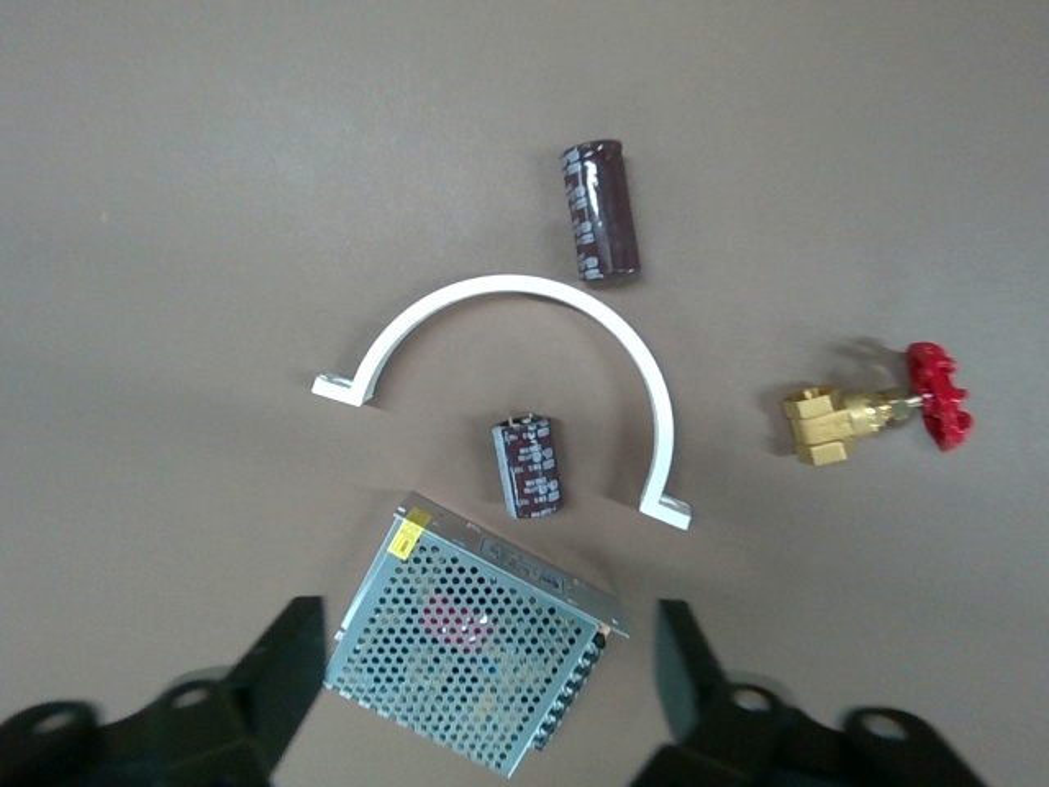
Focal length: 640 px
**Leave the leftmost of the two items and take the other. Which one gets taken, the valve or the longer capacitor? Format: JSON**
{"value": "the valve"}

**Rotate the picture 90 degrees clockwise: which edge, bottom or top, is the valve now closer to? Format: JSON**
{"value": "bottom"}

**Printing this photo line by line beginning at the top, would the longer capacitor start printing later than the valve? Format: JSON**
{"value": "no"}

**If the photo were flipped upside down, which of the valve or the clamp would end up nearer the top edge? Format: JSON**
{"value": "the valve"}

